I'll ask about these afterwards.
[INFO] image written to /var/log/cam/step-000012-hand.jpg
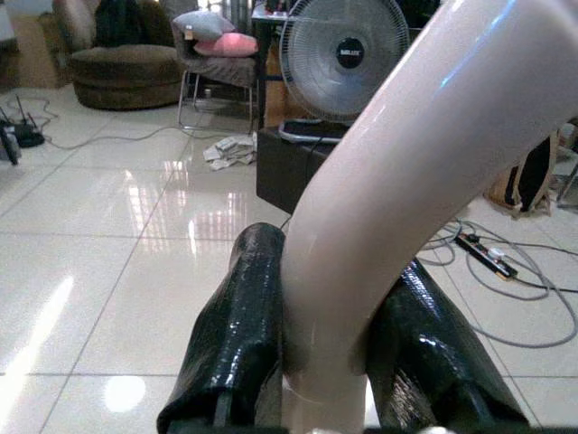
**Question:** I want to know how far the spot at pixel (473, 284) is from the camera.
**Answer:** about 111.7 cm

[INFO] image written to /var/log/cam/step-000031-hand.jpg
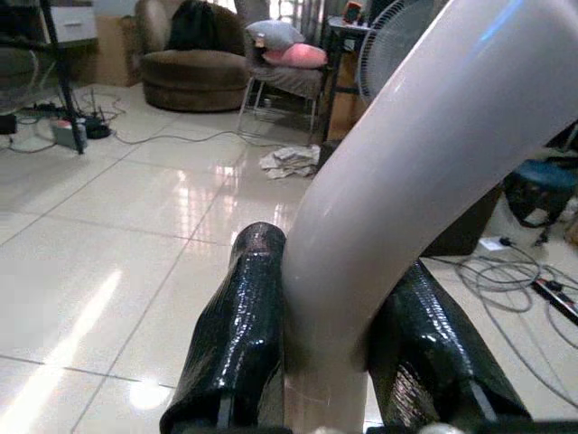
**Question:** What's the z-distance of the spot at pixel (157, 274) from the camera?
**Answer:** about 102.3 cm

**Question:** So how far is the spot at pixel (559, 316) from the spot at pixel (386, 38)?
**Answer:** about 92.7 cm

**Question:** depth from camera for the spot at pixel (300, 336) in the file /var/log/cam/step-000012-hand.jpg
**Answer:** about 7.1 cm

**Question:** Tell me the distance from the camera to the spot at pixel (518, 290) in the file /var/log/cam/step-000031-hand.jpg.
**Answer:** about 112.1 cm

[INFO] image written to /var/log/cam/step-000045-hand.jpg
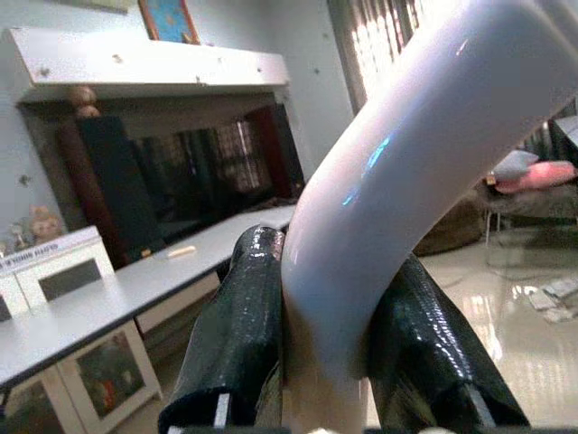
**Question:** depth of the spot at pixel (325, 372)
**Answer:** about 7.1 cm

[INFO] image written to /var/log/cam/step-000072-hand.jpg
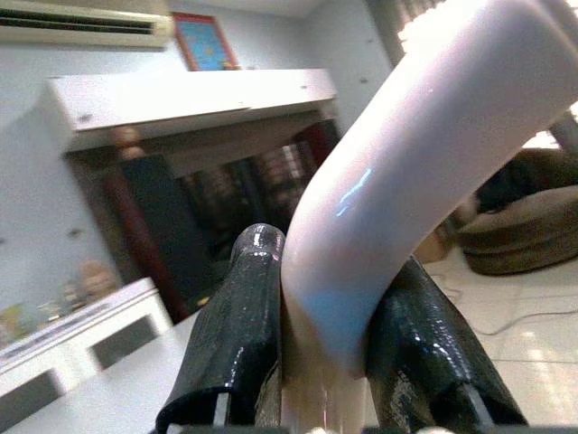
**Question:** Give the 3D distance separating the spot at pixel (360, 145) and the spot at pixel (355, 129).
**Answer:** about 0.6 cm

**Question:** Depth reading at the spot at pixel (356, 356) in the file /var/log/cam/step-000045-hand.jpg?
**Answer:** about 7.1 cm

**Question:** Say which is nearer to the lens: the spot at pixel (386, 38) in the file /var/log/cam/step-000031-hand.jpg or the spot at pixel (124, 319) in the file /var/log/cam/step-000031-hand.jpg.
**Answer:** the spot at pixel (124, 319) in the file /var/log/cam/step-000031-hand.jpg

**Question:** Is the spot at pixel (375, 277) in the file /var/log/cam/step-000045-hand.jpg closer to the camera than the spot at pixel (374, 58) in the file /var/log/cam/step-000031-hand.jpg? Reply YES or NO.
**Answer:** YES

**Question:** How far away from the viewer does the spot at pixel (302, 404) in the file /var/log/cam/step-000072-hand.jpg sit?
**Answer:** about 7.8 cm

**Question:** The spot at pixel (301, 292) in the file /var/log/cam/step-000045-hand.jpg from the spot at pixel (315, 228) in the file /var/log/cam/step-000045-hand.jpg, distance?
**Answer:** about 1.2 cm

